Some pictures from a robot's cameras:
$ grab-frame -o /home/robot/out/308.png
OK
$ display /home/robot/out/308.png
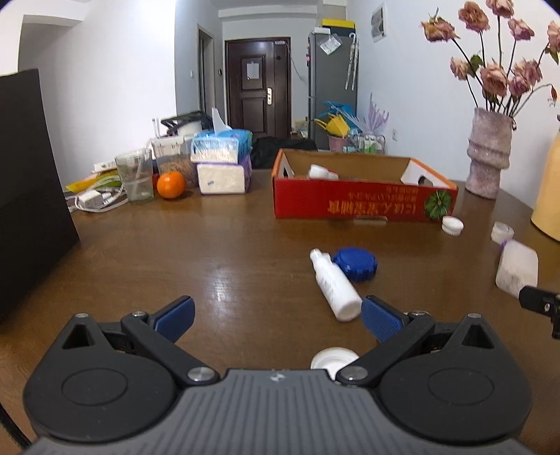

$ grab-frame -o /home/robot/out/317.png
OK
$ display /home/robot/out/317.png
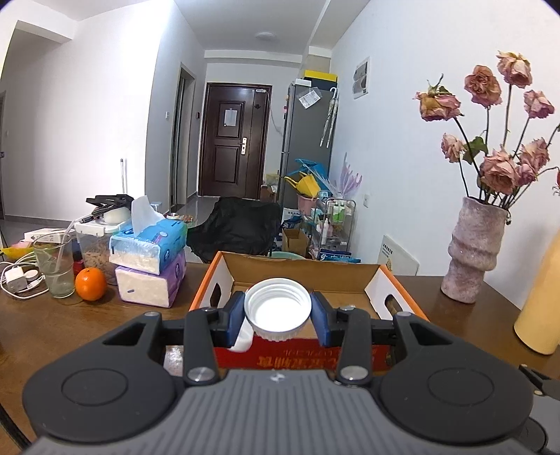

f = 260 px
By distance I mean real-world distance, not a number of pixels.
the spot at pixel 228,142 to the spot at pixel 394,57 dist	354 centimeters.
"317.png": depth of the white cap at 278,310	15 centimeters.
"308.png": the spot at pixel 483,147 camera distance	50 centimeters.
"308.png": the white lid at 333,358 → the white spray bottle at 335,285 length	8 centimeters.
